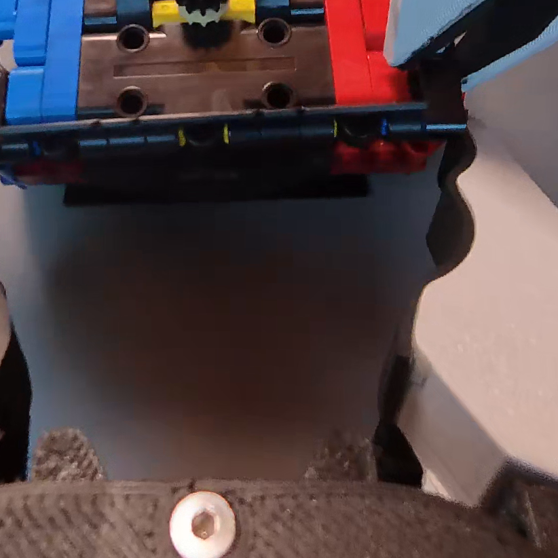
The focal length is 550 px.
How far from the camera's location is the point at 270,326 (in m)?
0.16

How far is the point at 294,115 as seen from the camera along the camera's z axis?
4.25 inches

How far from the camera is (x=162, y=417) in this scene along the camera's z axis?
15.1 centimetres

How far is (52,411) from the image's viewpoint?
0.488 ft

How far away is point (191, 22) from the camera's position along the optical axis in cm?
11.0

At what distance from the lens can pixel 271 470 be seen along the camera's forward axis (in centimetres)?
15.2

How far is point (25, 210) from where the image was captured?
153 mm

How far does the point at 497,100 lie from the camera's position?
0.552 ft

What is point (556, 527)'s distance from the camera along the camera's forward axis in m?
0.07
